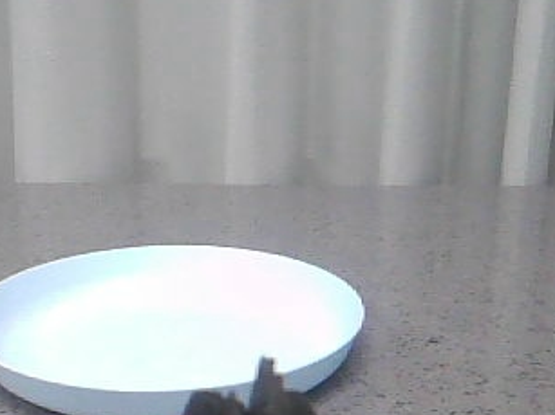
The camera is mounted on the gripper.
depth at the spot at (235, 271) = 19.3 inches
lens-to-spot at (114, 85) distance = 28.8 inches
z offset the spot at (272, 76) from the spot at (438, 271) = 7.7 inches
